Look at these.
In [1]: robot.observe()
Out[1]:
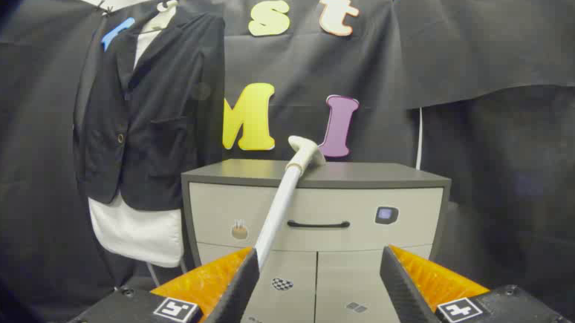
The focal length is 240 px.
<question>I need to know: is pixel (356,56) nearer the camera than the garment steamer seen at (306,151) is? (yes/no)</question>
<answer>No.</answer>
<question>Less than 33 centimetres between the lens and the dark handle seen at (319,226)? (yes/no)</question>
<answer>No.</answer>
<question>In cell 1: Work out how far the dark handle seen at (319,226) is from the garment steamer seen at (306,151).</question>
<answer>Approximately 17 centimetres.</answer>
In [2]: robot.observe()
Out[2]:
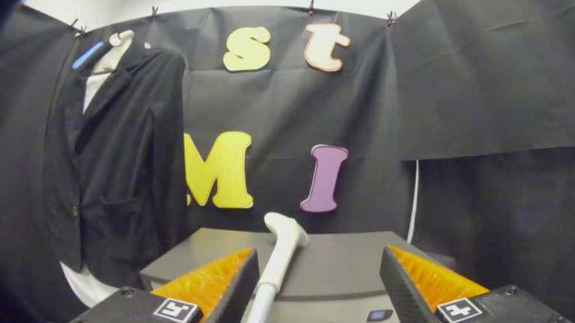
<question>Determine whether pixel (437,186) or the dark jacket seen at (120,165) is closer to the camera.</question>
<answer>The dark jacket seen at (120,165).</answer>
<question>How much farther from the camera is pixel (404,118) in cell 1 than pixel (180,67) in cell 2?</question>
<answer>47 centimetres.</answer>
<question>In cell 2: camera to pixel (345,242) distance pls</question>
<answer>Approximately 54 centimetres.</answer>
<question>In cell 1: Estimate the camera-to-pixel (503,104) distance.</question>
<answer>Approximately 46 centimetres.</answer>
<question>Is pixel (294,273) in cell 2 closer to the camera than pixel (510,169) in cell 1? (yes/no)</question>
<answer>Yes.</answer>
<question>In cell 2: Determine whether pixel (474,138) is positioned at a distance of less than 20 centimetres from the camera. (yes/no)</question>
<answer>No.</answer>
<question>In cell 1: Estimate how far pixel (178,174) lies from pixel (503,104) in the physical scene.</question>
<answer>Approximately 91 centimetres.</answer>
